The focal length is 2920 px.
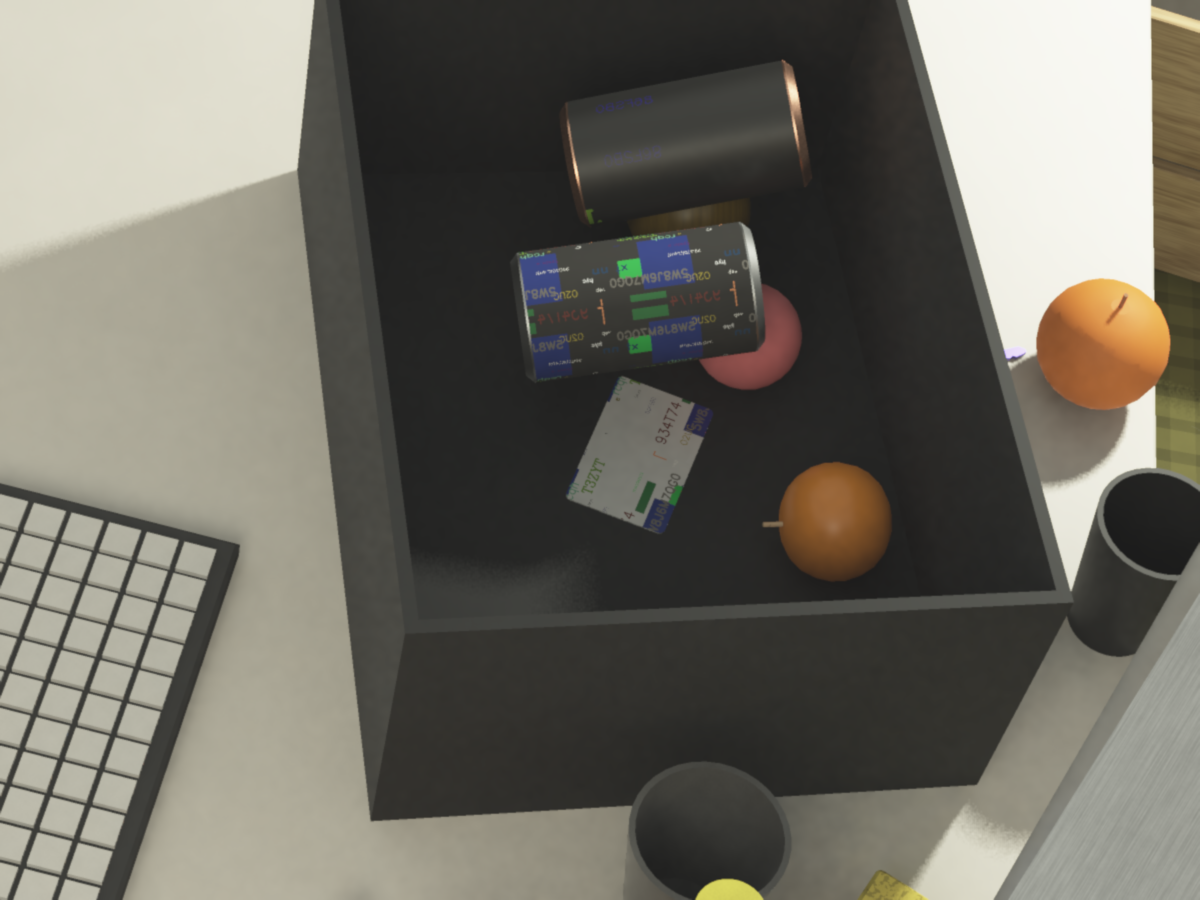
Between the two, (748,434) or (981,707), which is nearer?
(981,707)

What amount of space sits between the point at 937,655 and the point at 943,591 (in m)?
0.138

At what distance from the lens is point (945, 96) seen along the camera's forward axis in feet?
5.580

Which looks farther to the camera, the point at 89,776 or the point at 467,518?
the point at 467,518

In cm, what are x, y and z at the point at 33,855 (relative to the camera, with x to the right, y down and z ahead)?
(-25.6, 18.3, 132.0)

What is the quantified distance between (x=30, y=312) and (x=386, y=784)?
1.126 ft

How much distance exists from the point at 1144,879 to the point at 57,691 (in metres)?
0.757

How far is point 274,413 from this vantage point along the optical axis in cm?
150.0

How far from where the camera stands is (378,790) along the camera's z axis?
53.15 inches

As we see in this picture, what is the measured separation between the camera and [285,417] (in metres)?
1.500

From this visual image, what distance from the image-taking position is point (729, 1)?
5.001 feet

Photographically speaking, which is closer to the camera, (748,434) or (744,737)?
(744,737)

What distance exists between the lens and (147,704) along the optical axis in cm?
137.5

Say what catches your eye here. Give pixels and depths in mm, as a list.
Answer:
- card (640, 455): 1515 mm

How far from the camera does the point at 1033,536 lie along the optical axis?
132.7 cm

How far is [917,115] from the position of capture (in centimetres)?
147.1

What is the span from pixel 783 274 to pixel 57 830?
51.7 centimetres

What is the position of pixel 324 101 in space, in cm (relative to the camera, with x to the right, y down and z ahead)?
(-13.8, -17.4, 145.9)
